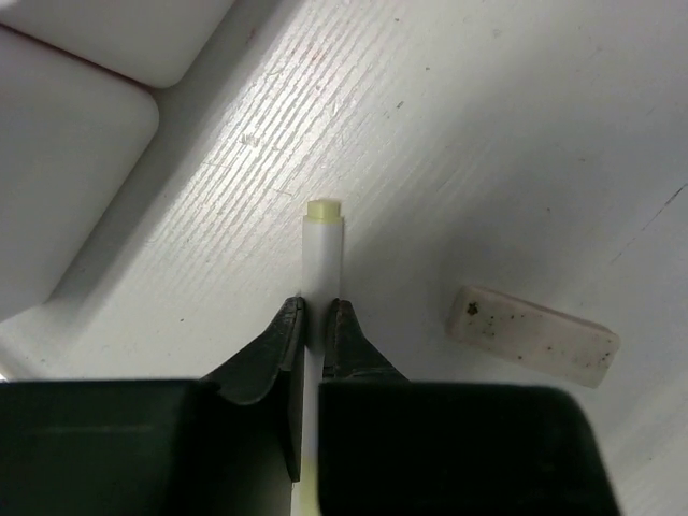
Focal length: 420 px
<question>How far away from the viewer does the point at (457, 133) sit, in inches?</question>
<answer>5 inches.</answer>
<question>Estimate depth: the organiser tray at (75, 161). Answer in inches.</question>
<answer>4 inches.</answer>
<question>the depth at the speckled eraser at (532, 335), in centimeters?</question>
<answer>14 centimeters.</answer>
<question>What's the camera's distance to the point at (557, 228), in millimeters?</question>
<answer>144 millimeters.</answer>
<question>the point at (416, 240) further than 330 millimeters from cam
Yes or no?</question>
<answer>No.</answer>
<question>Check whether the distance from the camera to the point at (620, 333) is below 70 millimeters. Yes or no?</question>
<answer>No.</answer>
